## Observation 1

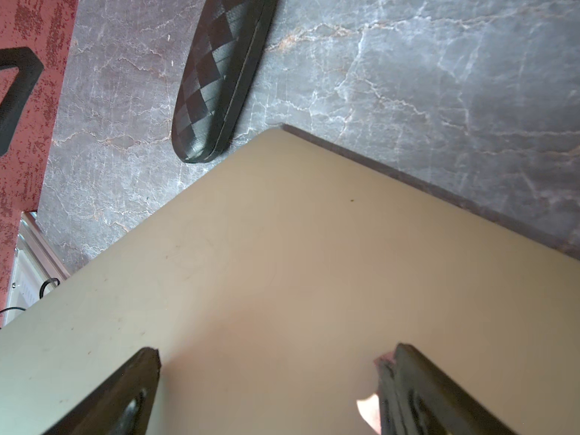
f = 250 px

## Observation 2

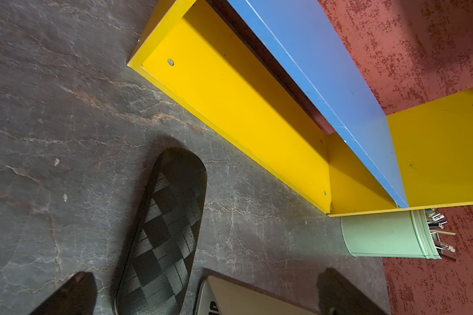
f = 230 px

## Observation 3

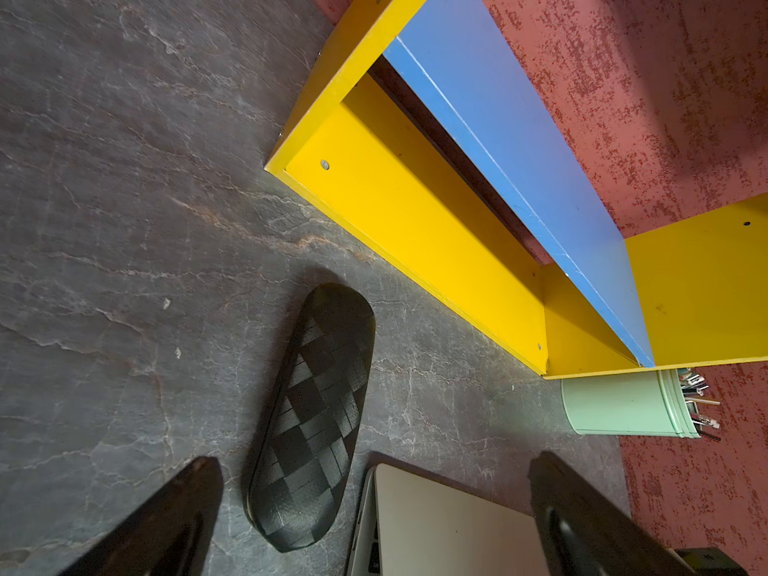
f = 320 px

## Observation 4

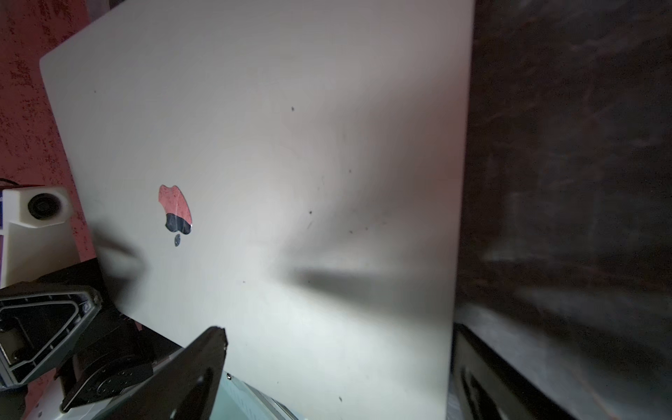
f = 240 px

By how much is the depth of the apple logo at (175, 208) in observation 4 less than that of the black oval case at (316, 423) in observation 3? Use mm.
57 mm
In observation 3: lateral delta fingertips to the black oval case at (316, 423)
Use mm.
left: 36 mm
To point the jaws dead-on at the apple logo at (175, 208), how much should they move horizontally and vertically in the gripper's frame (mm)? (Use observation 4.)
left: 96 mm, up: 23 mm
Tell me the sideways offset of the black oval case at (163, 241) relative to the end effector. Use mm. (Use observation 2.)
left: 37 mm
